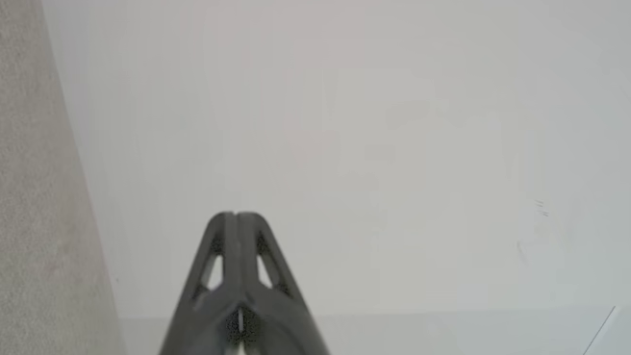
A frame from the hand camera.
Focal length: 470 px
Is point (446,264) less than 95cm away from where the picture was taken?
Answer:
yes
Is point (50,208) less than 20cm away from where the picture was taken?
Answer:
no
Is point (354,33) less than 30cm away from where the picture was taken?
Answer:
no
Is point (417,21) less than 80cm away from where the picture was taken?
Answer:
yes
Is point (489,38) less than 70cm away from where the picture was taken?
Answer:
yes
Is point (99,301) less than 74cm away from where the picture was taken?
Answer:
yes
How far away from the viewer does point (340,145) sit?
Answer:
The depth is 60.8cm.
